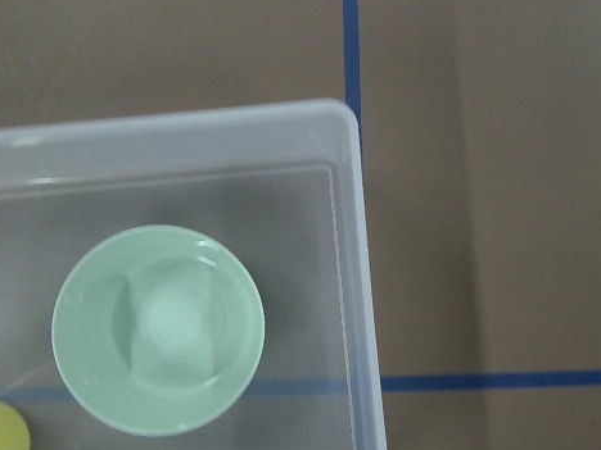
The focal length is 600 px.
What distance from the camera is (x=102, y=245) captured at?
34.9cm

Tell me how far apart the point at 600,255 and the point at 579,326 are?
0.048 meters

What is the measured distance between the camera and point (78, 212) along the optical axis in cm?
40.1

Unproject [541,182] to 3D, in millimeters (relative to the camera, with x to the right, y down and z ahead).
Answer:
(158, -28, 382)

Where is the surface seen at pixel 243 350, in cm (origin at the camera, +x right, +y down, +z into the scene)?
(-3.6, 8.0, 38.3)

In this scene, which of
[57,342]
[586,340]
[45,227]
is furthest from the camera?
[45,227]

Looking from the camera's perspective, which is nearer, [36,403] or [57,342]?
[57,342]

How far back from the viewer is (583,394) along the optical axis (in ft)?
1.214

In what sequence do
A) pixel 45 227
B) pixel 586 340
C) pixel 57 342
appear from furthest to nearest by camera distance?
pixel 45 227 → pixel 586 340 → pixel 57 342

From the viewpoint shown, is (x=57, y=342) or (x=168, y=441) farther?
(x=168, y=441)

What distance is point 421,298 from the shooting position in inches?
15.02

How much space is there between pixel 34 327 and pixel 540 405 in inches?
12.92

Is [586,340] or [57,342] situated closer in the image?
[57,342]

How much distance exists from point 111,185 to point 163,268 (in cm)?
6.5

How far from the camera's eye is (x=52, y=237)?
0.400 metres

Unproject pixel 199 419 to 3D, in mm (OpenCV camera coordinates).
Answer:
(-57, 111, 344)

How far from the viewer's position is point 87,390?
1.171 ft

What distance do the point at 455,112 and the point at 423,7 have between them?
75mm

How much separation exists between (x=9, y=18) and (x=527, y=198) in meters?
0.365

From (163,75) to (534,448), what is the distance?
1.121 feet

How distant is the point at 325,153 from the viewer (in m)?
0.388

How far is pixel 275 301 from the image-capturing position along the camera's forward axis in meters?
0.388

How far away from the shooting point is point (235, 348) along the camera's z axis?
386 millimetres
